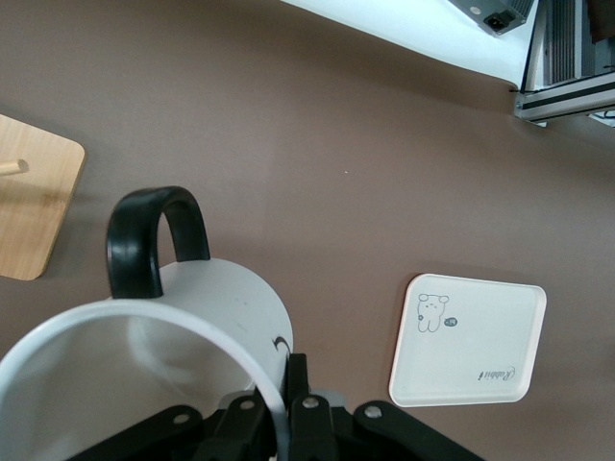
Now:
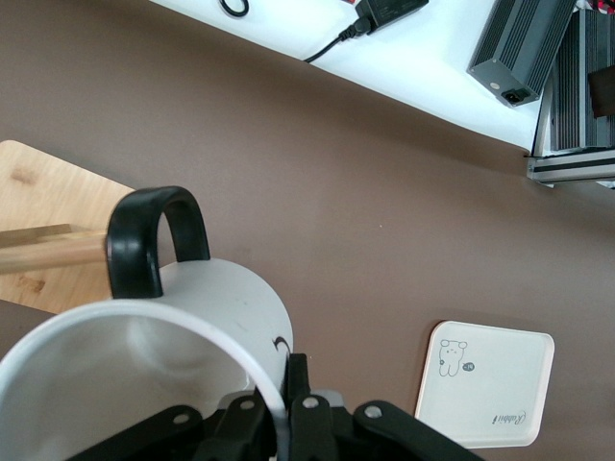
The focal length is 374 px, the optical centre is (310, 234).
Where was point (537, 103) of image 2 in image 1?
[526, 29]
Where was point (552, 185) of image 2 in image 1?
[544, 124]
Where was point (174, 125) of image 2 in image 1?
[101, 64]
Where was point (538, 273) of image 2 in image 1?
[528, 221]
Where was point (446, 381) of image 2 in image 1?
[426, 337]
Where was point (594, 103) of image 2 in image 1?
[592, 25]
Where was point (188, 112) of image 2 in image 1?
[116, 49]
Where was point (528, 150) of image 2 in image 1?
[516, 84]
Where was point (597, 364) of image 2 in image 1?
[594, 317]
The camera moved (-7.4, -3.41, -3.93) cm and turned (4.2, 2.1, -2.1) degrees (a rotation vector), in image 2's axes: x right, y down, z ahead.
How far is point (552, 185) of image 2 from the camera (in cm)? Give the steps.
Same point in image 1: (544, 124)
Lens distortion: small
With the camera's turn undone = (544, 124) rotated by (-4.2, -2.1, 2.1) degrees = (525, 163)
Parallax in x = 525 − 552 = -27 px
Pixels from centre = 525 − 310 = 215 px
Depth = (focal length × move right − pixels from centre × move ahead) / parallax = (374 × (-7.4) − 215 × (-3.93)) / (-27) = (-2767.6 − (-844.95)) / (-27) = -1922.65 / (-27) = 71.2 cm
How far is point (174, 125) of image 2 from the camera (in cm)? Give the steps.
Same point in image 1: (101, 64)
Lens distortion: small
With the camera's turn undone = (101, 64) rotated by (-4.2, -2.1, 2.1) degrees = (95, 85)
Parallax in x = 95 − 174 = -79 px
Pixels from centre = 95 − 310 = -215 px
Depth = (focal length × move right − pixels from centre × move ahead) / parallax = (374 × (-7.4) − (-215) × (-3.93)) / (-79) = (-2767.6 − 844.95) / (-79) = -3612.55 / (-79) = 45.7 cm
